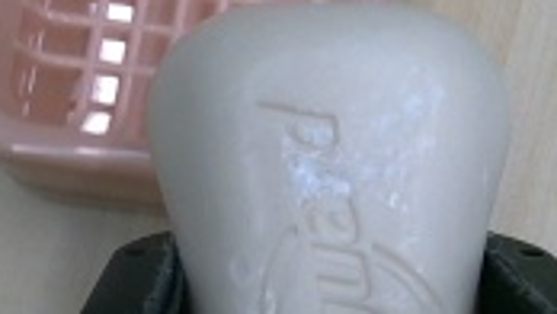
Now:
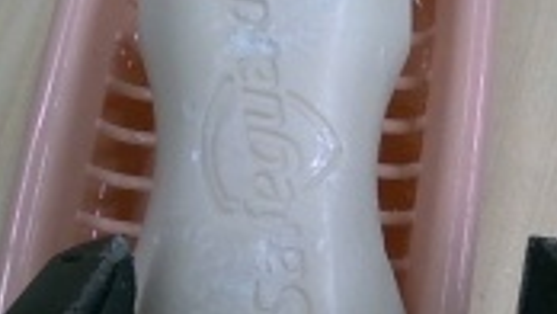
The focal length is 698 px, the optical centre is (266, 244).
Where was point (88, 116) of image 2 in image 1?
out of view
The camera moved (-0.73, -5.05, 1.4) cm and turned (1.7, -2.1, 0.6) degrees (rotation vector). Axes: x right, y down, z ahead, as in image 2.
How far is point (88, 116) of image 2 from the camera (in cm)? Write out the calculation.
Match in image 1: out of view, so can't triangulate
Depth: about 13.9 cm
